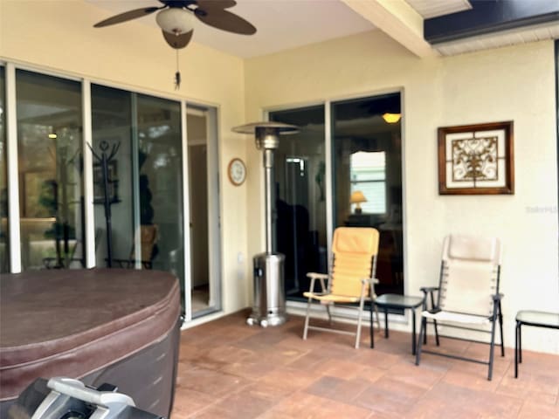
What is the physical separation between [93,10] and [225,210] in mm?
2428

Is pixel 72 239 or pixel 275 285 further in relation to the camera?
pixel 275 285

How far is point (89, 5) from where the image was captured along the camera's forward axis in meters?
3.92

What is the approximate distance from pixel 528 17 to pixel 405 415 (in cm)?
298

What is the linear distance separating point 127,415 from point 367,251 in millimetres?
3900

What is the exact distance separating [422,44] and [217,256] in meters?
3.15

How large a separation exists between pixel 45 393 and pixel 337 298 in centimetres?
363

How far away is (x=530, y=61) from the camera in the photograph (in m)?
3.92

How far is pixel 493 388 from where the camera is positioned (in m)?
3.21

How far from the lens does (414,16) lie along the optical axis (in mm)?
3715

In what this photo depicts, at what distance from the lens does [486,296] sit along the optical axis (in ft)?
12.6

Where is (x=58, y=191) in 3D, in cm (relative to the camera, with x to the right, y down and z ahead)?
(-182, -15, 382)

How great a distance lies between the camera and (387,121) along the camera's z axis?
475 cm

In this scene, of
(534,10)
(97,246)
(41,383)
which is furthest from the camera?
(97,246)

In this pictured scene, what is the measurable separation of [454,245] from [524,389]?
1.29 meters

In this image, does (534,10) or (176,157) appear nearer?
(534,10)

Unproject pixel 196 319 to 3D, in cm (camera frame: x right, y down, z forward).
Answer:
(-90, 120, 502)

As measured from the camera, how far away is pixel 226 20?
10.4ft

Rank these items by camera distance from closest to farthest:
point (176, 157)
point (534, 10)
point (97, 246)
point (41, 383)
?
point (41, 383)
point (534, 10)
point (97, 246)
point (176, 157)

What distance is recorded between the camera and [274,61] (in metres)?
5.37

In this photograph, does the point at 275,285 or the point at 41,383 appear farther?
the point at 275,285

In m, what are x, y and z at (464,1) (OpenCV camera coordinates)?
(1.41, -1.59, 3.54)

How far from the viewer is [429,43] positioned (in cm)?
398
